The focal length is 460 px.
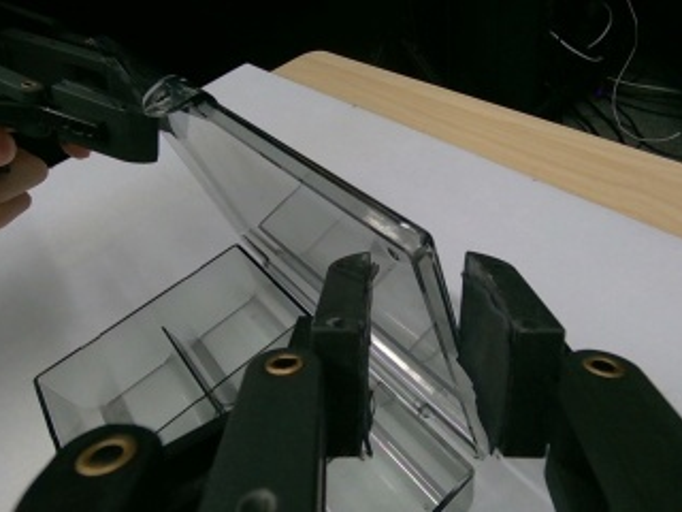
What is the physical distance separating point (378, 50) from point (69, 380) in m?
1.399

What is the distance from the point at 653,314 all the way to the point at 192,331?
26.3 centimetres

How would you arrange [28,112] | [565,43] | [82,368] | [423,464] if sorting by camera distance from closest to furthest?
[28,112], [423,464], [82,368], [565,43]

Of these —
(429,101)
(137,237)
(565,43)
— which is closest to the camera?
(137,237)

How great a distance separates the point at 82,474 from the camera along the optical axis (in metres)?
0.052

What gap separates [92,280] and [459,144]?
320mm

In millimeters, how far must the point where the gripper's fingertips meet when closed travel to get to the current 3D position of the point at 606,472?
68

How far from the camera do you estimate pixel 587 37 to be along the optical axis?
51.90 inches

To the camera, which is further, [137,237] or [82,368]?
[137,237]

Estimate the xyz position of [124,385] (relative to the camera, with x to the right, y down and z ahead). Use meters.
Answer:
(-0.126, 0.076, 0.280)

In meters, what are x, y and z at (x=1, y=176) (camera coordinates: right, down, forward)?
(-0.166, -0.039, 0.237)

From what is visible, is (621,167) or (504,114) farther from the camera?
(504,114)

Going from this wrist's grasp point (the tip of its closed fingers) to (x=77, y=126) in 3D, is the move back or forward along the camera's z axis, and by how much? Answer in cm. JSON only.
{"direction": "forward", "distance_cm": 8.6}

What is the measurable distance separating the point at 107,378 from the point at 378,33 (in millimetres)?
1396

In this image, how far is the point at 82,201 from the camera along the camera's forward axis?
447mm

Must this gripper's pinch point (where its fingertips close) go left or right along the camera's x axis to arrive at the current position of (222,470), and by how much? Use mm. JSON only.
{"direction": "left", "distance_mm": 28}

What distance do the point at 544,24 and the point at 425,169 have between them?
3.564ft

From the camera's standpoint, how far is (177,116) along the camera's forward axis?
20.2 cm

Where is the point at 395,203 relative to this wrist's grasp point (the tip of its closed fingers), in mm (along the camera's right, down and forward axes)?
(25, -45, 231)

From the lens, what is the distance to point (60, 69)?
22.7cm

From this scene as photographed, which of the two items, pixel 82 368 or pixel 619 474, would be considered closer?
pixel 619 474

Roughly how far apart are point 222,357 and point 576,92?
1.500 meters

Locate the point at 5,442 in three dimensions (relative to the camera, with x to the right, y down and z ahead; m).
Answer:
(-0.193, 0.108, 0.278)

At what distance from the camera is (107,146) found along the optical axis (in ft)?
0.665

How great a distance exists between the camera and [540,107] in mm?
1353

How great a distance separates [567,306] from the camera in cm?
25.0

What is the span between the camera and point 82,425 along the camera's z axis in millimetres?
251
